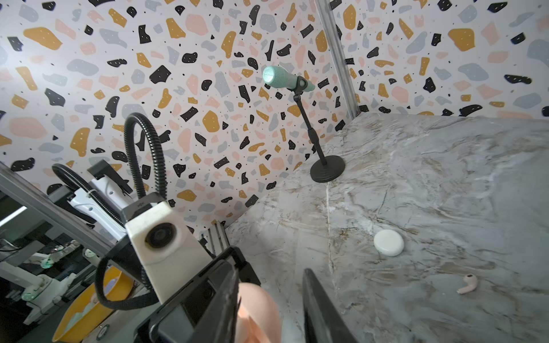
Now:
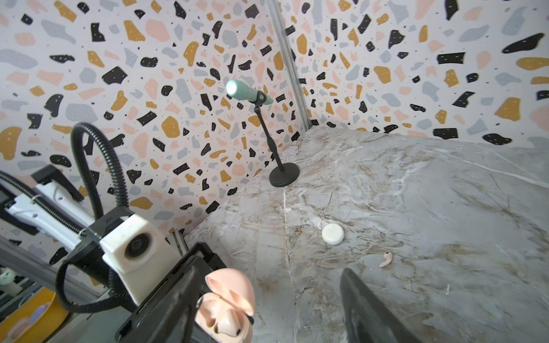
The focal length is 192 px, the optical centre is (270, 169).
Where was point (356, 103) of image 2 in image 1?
[420, 81]
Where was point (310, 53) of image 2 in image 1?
[360, 26]
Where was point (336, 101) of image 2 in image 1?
[392, 81]
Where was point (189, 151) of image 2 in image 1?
[229, 145]
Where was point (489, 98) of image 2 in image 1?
out of view
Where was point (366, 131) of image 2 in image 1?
[433, 116]
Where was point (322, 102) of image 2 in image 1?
[374, 84]
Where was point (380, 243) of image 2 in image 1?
[457, 261]
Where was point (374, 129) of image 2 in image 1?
[444, 112]
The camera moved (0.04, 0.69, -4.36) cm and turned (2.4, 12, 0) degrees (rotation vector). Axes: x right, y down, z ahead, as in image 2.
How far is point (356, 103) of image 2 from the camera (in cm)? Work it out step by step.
Match in image 1: (420, 81)
Lens distortion: small, but non-square pixels can throw off triangulation
Estimated depth ≈ 72.3 cm
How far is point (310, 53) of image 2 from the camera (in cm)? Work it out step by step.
Match in image 1: (360, 26)
Lens distortion: small, but non-square pixels can throw off triangulation
Estimated depth ≈ 74.7 cm
